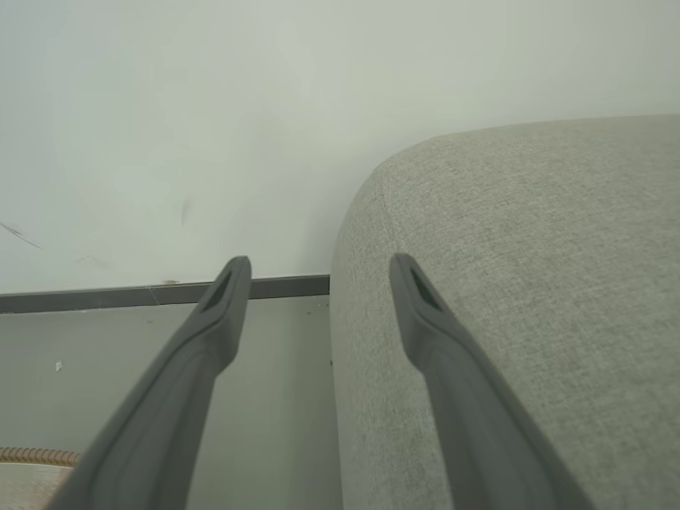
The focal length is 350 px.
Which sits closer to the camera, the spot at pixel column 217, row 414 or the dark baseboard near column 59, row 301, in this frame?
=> That's the spot at pixel column 217, row 414.
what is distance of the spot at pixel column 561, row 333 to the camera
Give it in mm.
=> 133 mm.
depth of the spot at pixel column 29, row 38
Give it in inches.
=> Looks like 11.5 in.
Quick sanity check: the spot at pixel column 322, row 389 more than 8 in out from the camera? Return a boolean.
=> True
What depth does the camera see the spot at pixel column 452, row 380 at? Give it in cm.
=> Somewhere near 6.9 cm.
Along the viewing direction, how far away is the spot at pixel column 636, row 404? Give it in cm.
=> Close to 11.1 cm.
